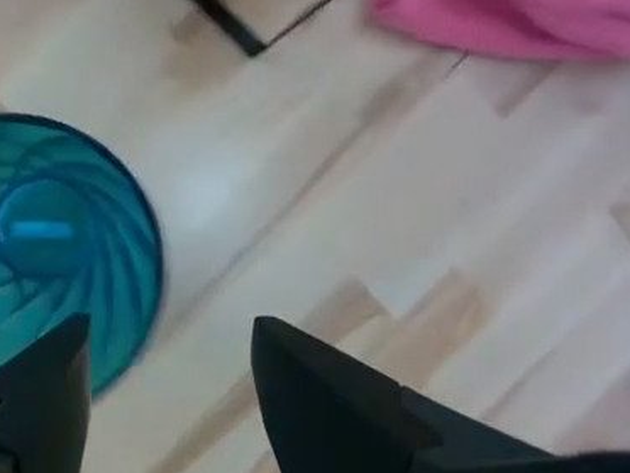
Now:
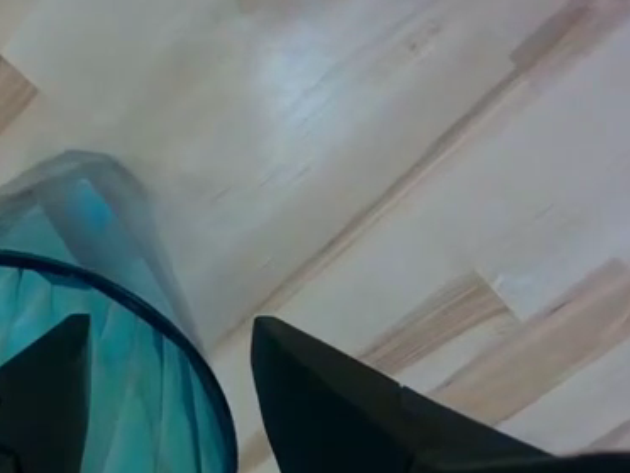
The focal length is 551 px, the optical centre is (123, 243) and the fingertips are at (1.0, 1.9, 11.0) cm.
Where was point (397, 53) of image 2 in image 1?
[280, 109]
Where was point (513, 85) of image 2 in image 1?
[361, 136]
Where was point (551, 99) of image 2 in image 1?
[387, 147]
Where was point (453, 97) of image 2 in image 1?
[321, 142]
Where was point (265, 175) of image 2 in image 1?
[191, 201]
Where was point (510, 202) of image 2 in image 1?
[372, 223]
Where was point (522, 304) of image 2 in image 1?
[394, 305]
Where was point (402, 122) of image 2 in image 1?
[287, 160]
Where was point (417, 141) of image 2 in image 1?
[299, 175]
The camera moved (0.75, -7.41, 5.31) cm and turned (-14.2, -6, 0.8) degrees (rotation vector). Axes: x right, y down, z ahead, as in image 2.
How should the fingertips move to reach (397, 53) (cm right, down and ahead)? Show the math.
In image 1: (280, 109)
Lens distortion: small
With the camera's turn undone = (280, 109) rotated by (14.2, 6, -0.8) degrees = (361, -60)
Shift in y = -60 - 53 = -113 px
Pixels from centre = -60 - 243 = -303 px
Depth = (focal length * move down - pixels from centre * move ahead) / shift = (551 * (-7.41) - (-303) * 5.31) / (-113) = (-4082.91 - (-1608.93)) / (-113) = -2473.98 / (-113) = 21.9 cm
Right of the camera = (x - centre x) * depth / focal length = (397 - 123) * 21.9 / 551 = 10.9 cm
Down from the camera = (y - centre y) * depth / focal length = (53 - 243) * 21.9 / 551 = -7.6 cm
Offset = (right, down, depth) - fingertips = (10.9, -7.6, 21.9) - (1.0, 1.9, 11.0) = (9.9, -9.5, 10.9) cm
Would the fingertips close on that exact spot? no
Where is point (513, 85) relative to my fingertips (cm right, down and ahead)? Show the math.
In image 1: (361, 136)
Lens distortion: small
With the camera's turn undone = (361, 136) rotated by (14.2, 6, -0.8) degrees = (456, -32)
Shift in y = -32 - 85 = -117 px
Pixels from centre = -32 - 243 = -275 px
Depth = (focal length * move down - pixels from centre * move ahead) / shift = (551 * (-7.41) - (-275) * 5.31) / (-117) = (-4082.91 - (-1460.25)) / (-117) = -2622.66 / (-117) = 22.4 cm
Right of the camera: about 16.1 cm
Down from the camera: about -6.5 cm
Offset = (right, down, depth) - fingertips = (16.1, -6.5, 22.4) - (1.0, 1.9, 11.0) = (15.1, -8.4, 11.4) cm
Would the fingertips close on that exact spot? no
